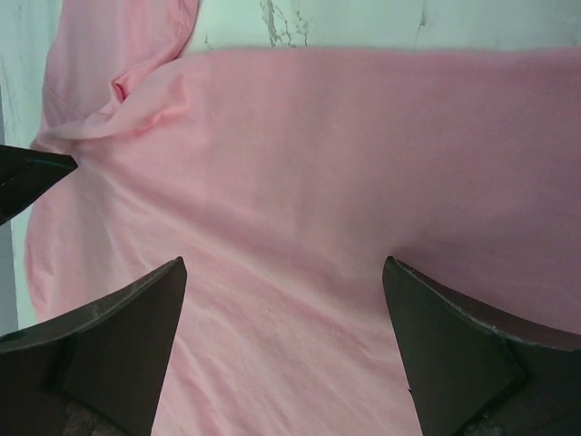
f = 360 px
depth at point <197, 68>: 8in.
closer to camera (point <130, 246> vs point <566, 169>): Point <566, 169>.
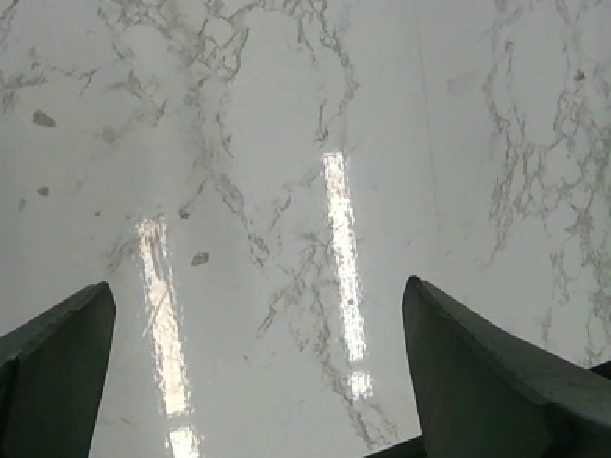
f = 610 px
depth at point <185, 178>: 12in.
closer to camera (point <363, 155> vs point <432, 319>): Point <432, 319>.
